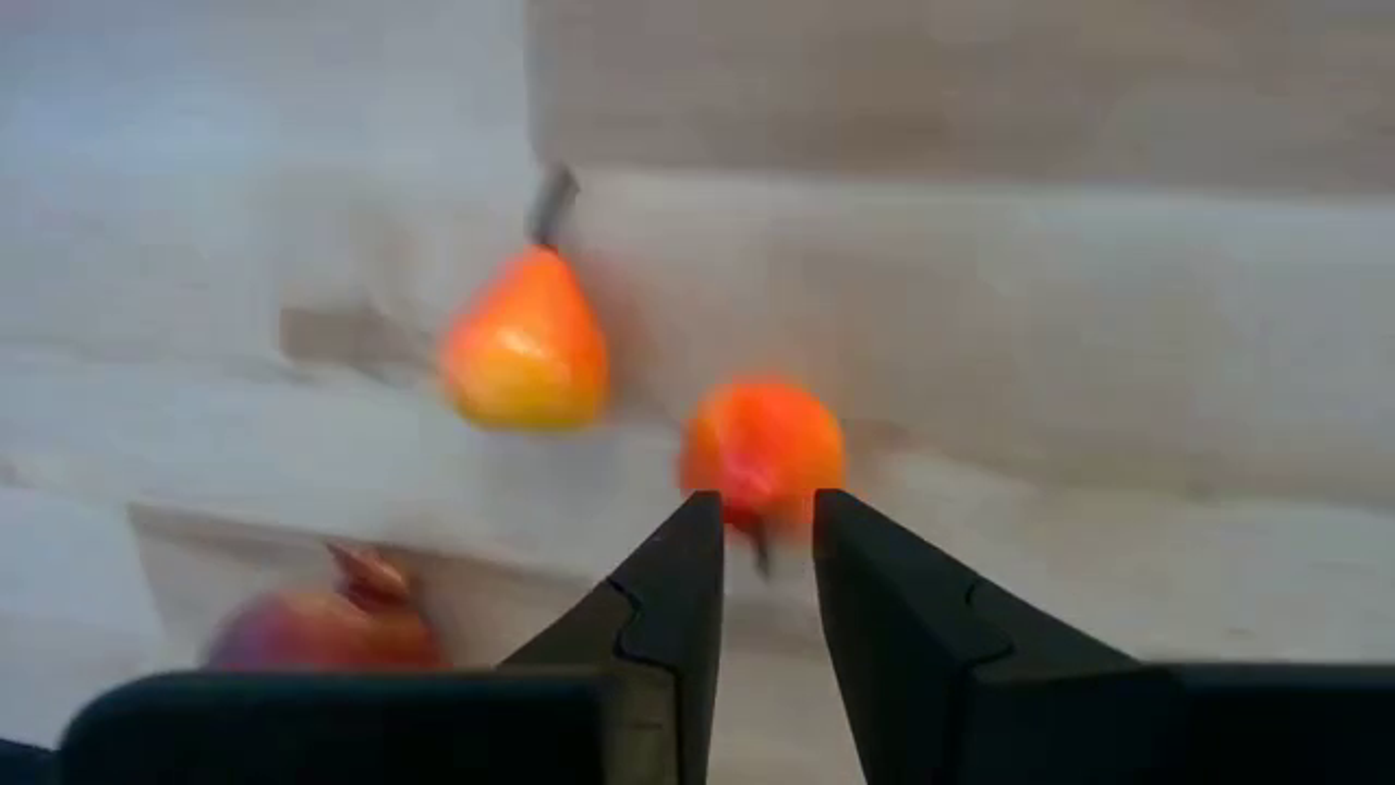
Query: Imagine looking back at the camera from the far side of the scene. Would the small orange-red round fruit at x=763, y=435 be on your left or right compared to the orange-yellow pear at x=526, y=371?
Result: left
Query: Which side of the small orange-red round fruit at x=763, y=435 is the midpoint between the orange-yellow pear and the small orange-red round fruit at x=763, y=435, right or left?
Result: left
